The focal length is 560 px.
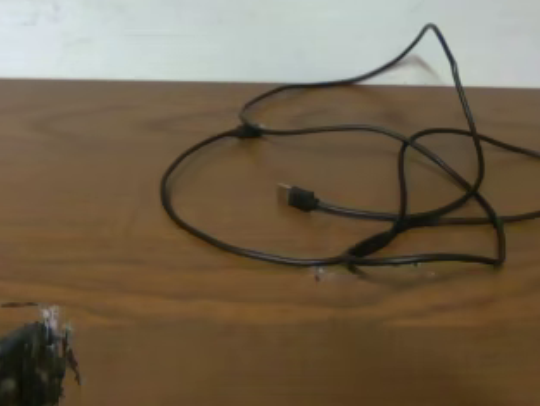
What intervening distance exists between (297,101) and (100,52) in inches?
8.60

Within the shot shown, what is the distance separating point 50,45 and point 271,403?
47.8 centimetres

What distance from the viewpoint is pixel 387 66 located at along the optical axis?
597 mm

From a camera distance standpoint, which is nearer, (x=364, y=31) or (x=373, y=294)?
(x=373, y=294)

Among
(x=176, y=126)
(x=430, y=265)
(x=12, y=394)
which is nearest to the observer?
(x=12, y=394)

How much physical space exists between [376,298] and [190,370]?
0.384 ft

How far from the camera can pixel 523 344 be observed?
1.009ft

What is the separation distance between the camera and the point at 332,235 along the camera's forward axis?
39.3 centimetres

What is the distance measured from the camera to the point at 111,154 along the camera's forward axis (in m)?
0.489

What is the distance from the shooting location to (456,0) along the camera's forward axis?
55.2 centimetres

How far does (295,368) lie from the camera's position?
301 millimetres

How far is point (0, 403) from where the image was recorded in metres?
0.084

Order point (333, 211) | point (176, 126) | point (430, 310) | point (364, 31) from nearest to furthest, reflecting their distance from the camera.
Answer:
point (430, 310)
point (333, 211)
point (176, 126)
point (364, 31)

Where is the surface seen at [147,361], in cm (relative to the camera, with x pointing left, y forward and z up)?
(6.4, 31.0, -8.4)

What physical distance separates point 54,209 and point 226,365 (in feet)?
0.649

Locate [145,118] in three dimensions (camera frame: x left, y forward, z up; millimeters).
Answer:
(118, 548, 82)

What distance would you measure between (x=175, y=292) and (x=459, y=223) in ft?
0.672

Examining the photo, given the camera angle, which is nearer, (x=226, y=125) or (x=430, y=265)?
(x=430, y=265)

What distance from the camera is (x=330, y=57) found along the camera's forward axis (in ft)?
1.951

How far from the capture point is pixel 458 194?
432mm

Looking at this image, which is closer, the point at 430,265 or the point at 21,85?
the point at 430,265

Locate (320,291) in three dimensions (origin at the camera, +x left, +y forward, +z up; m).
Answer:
(-0.032, 0.348, -0.054)

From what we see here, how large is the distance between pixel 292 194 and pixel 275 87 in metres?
0.219
